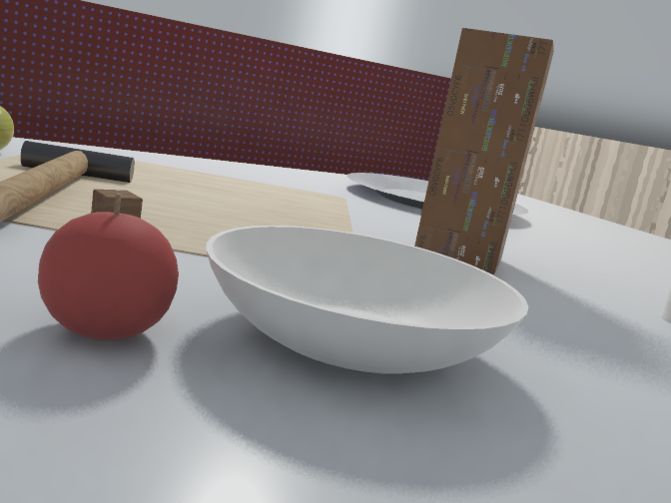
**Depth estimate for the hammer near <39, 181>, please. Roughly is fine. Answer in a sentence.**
From the viewpoint of this photo, the hammer near <39, 181> is 512 mm away.

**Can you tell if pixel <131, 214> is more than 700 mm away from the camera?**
no

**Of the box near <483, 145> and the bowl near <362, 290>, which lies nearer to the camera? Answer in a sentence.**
Between the box near <483, 145> and the bowl near <362, 290>, the lens is nearest to the bowl.

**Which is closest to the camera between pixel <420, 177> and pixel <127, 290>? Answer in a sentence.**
Comparing pixel <420, 177> with pixel <127, 290>, the nearer to the camera is pixel <127, 290>.

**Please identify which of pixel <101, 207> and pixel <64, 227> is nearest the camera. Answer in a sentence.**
The nearer to the camera, of pixel <101, 207> and pixel <64, 227>, is pixel <64, 227>.

